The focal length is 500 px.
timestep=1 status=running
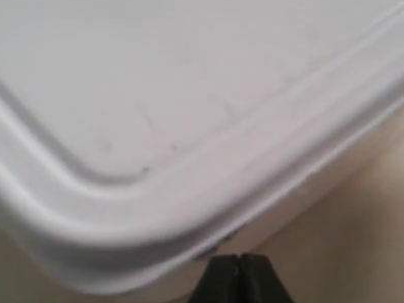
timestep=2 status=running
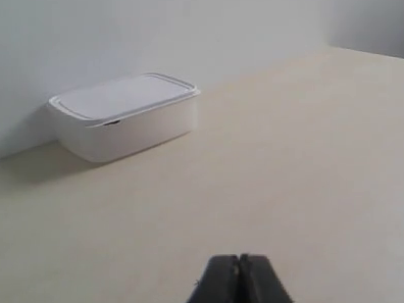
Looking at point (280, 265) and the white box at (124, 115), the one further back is the white box at (124, 115).
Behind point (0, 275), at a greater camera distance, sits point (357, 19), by 70.6 centimetres.
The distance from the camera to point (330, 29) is 110.8 centimetres.
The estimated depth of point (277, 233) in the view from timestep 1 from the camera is 15.3 centimetres.
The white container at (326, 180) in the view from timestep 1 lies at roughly 16.0 centimetres from the camera.
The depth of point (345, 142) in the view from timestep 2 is 66.4 centimetres.
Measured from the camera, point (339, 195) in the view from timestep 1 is 16.0 centimetres away.
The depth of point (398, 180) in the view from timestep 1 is 16.2 centimetres.
